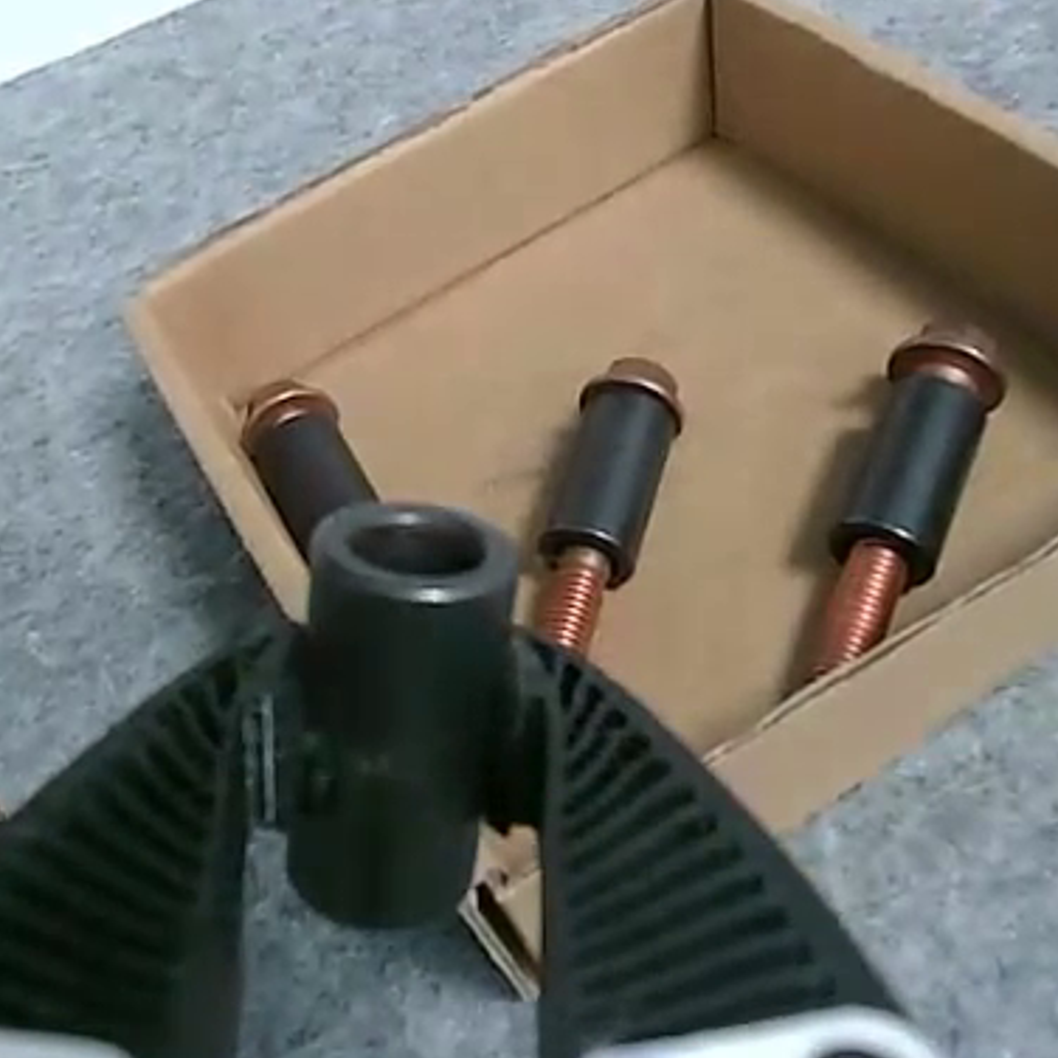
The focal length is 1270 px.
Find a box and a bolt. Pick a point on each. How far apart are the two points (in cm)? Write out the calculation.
Box: at (730, 192), depth ~ 28.4 cm
Bolt: at (631, 423), depth ~ 22.7 cm
Gap across the image ~ 5.9 cm
Depth gap = 28.4 - 22.7 = 5.7 cm
Total distance = sqrt(gap across the image**2 + depth gap**2) = sqrt(5.9**2 + 5.7**2) = 8.2 cm
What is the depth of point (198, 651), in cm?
23.8
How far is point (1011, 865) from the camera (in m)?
0.177
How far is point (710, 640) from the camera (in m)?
0.210
